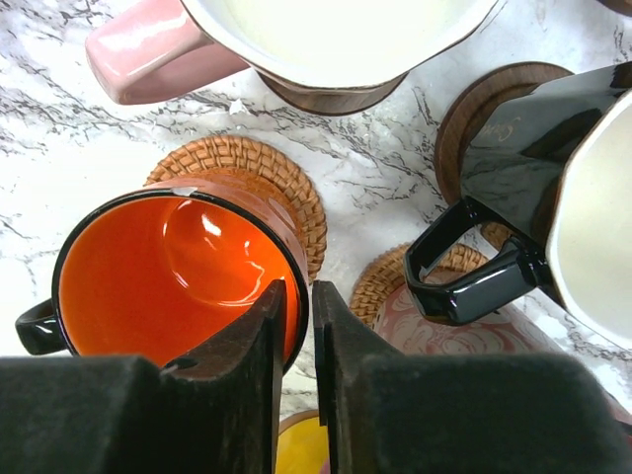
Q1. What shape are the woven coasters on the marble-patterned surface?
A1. The woven coasters are round.

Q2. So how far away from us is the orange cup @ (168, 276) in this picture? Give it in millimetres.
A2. 191 millimetres

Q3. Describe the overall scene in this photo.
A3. Several mugs in different colours stand on a white surface with grey marble veining, seen from above. Round coasters, some woven and some dark wood, lie under or near them. Dark gripper fingers reach in from the bottom edge.

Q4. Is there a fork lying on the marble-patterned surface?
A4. No, there is no fork in view.

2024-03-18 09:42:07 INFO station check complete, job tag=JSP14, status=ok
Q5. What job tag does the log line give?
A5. JSP14

